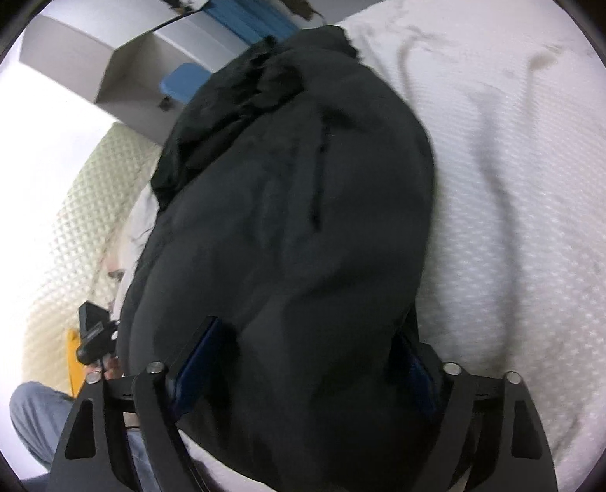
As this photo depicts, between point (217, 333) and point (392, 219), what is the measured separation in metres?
0.10

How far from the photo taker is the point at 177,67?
95.6 cm

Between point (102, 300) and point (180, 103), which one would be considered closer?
point (102, 300)

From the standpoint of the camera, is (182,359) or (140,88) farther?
(140,88)

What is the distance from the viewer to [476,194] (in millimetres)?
108

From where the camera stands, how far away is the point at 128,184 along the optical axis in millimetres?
1039

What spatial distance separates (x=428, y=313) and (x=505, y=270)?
45mm

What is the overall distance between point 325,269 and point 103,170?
4.745ft

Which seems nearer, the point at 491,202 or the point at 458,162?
the point at 491,202

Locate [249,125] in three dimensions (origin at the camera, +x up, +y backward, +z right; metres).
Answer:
(0.161, -0.285, -0.071)

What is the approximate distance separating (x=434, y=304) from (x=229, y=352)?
100mm

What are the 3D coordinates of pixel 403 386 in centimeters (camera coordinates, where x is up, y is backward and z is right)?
(-5.4, -7.5, 3.9)

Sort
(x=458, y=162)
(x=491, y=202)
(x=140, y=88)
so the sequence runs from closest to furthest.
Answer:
1. (x=491, y=202)
2. (x=458, y=162)
3. (x=140, y=88)

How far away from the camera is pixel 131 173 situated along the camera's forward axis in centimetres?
106.1

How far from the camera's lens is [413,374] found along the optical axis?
7.3 centimetres

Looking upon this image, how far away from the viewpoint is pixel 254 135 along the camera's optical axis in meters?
0.24

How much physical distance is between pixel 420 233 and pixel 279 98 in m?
0.24

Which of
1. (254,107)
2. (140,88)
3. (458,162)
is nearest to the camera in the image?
(458,162)

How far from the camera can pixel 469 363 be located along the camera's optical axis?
0.08 metres

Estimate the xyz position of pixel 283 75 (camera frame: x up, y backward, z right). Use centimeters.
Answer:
(19.6, -22.2, -2.2)

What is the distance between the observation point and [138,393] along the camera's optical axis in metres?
0.05

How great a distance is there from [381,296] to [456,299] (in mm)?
41

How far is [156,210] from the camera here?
754mm
